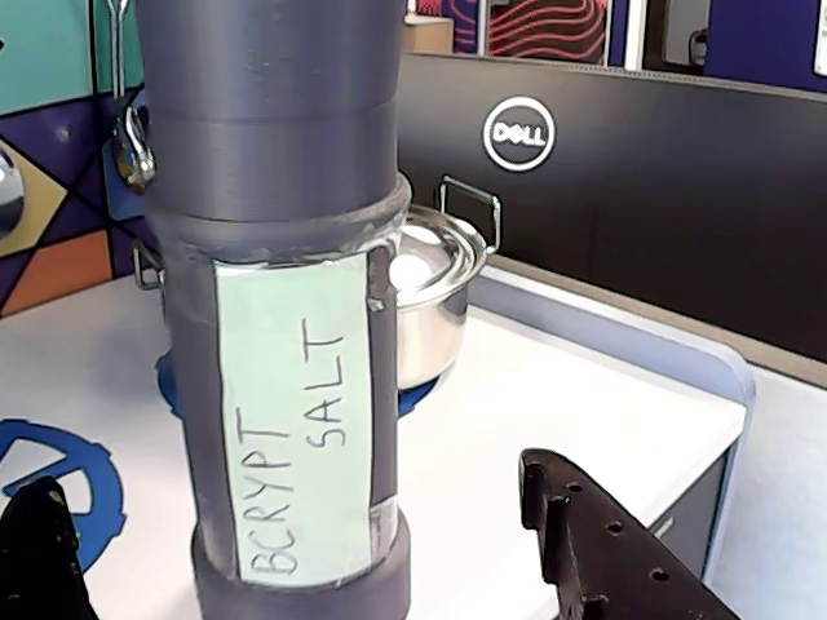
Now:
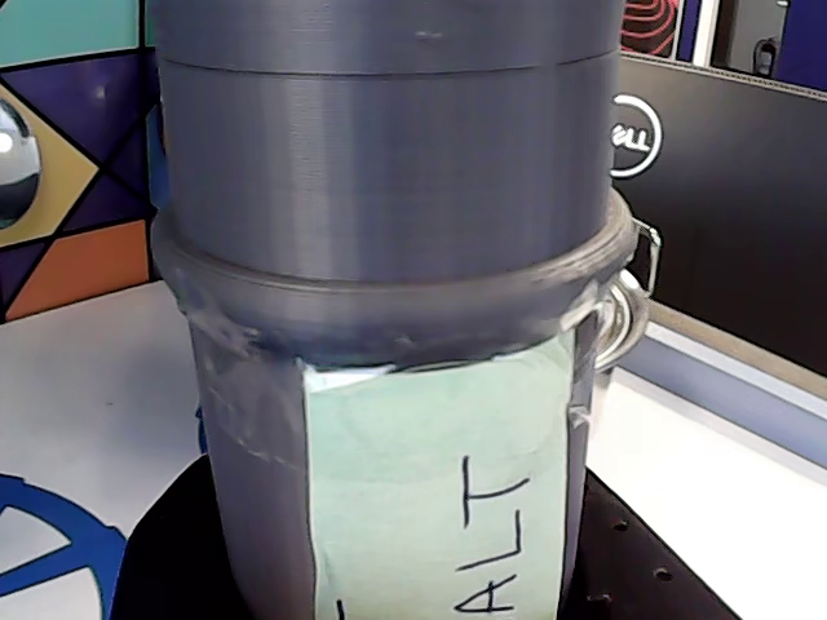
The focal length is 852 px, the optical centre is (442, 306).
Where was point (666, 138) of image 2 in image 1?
[559, 133]
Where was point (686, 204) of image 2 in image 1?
[582, 190]
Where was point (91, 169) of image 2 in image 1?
[61, 193]
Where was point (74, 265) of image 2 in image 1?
[53, 269]
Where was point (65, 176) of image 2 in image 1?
[42, 198]
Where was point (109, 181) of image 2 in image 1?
[75, 201]
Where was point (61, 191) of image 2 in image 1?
[40, 211]
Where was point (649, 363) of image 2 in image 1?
[508, 306]
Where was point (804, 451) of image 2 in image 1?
[623, 359]
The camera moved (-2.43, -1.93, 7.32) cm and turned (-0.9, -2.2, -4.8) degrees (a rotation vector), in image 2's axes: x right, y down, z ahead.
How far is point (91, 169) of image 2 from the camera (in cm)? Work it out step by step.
Match in image 1: (61, 193)
Lens distortion: too large to triangulate
Depth ≈ 25.6 cm
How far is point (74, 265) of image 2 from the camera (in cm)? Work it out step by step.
Match in image 1: (53, 269)
Lens distortion: too large to triangulate
Depth ≈ 26.4 cm
